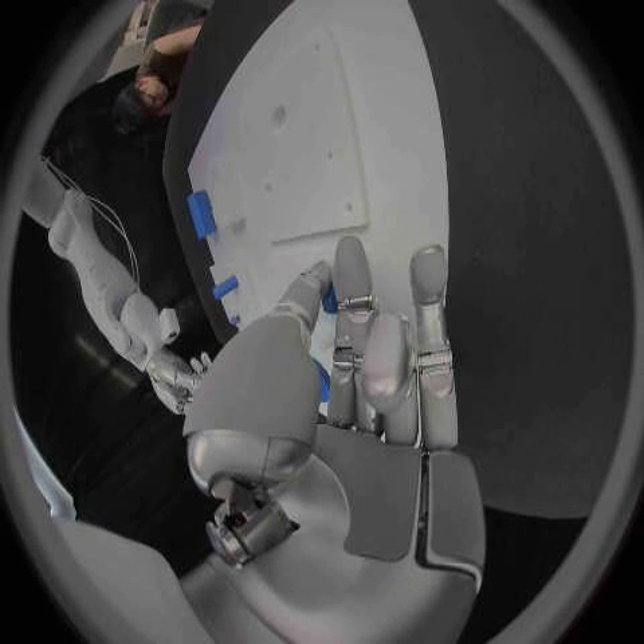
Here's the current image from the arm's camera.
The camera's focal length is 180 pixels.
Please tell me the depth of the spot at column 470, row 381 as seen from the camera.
It's roughly 11.4 cm from the lens.
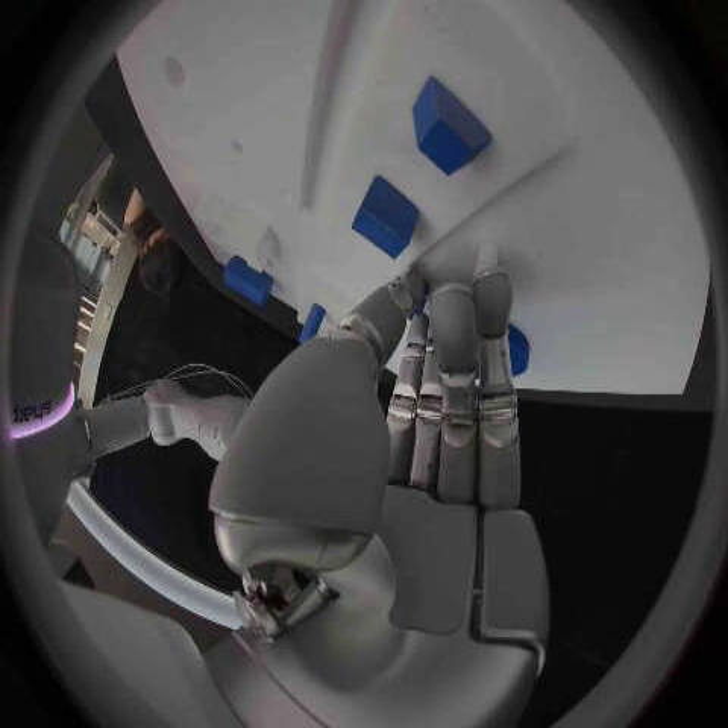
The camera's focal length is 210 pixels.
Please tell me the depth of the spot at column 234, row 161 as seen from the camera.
It's roughly 8.0 cm from the lens.
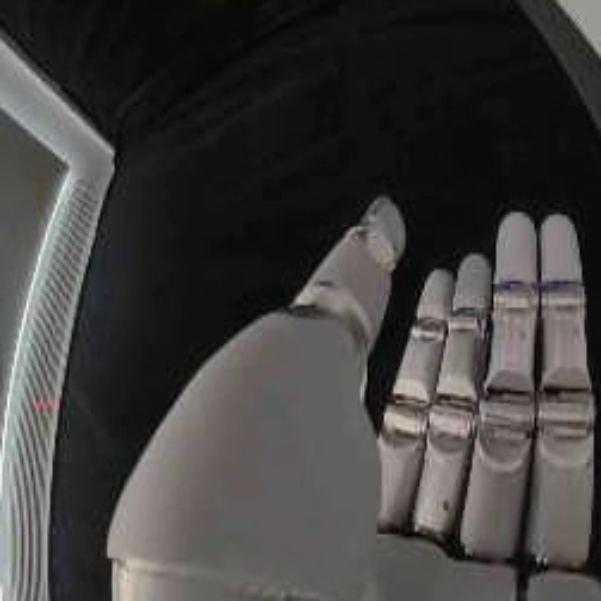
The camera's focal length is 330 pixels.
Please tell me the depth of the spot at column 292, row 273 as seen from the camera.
It's roughly 78.2 cm from the lens.
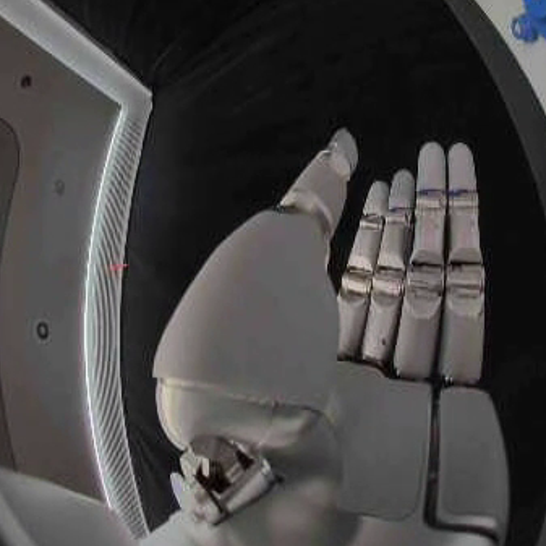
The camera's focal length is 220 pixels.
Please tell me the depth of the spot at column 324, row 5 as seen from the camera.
It's roughly 66.7 cm from the lens.
